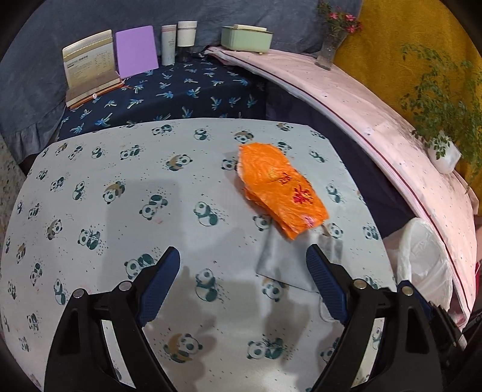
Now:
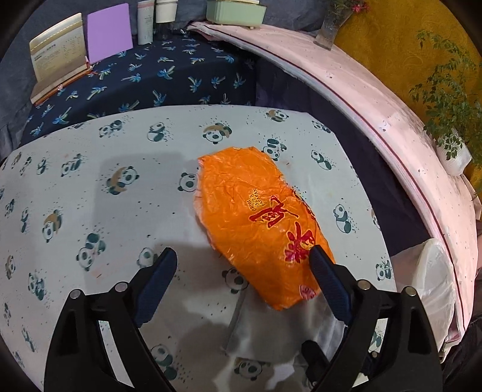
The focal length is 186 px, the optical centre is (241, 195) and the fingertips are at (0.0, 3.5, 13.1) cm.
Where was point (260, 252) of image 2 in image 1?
[278, 197]
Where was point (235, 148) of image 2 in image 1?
[259, 143]
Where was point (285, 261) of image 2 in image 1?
[294, 202]
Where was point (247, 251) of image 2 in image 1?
[271, 195]
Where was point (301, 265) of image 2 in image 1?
[303, 205]
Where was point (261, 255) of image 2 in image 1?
[279, 198]
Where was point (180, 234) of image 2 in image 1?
[225, 193]
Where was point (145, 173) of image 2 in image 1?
[196, 158]
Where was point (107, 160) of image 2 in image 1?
[164, 150]
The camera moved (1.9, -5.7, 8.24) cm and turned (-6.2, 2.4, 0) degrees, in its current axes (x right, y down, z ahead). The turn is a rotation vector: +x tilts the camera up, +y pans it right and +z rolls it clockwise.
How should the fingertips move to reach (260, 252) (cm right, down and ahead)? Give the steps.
Match in image 1: (278, 197)
Lens distortion: small
With the camera's turn undone = (278, 197) rotated by (6.2, -2.4, 0) degrees = (270, 177)
Shift in y = 177 - 252 = -75 px
Pixels from centre = 177 - 195 = -18 px
Depth = (focal length · move down - pixels from centre · move ahead) / shift = (186 · (-5.7) - (-18) · 8.24) / (-75) = (-1060.2 - (-148.32)) / (-75) = -911.88 / (-75) = 12.2 cm
Right of the camera = (x - centre x) · depth / focal length = (260 - 241) · 12.2 / 186 = 1.2 cm
Down from the camera = (y - centre y) · depth / focal length = (252 - 195) · 12.2 / 186 = 3.7 cm
Offset = (right, down, depth) - fingertips = (1.2, 3.7, 12.2) - (0.0, 3.5, 13.1) = (1.2, 0.2, -0.9) cm
Between the fingers? yes
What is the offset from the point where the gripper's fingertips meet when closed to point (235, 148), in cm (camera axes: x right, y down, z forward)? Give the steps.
Match in image 1: (259, 143)
Lens distortion: too large to triangulate
Depth by eye ≈ 15.2 cm
Right of the camera ≈ -0.5 cm
Down from the camera ≈ -4.0 cm
Offset = (right, down, depth) - fingertips = (-0.5, -4.0, 15.2) - (0.0, 3.5, 13.1) = (-0.5, -7.5, 2.1) cm
Between the fingers? no
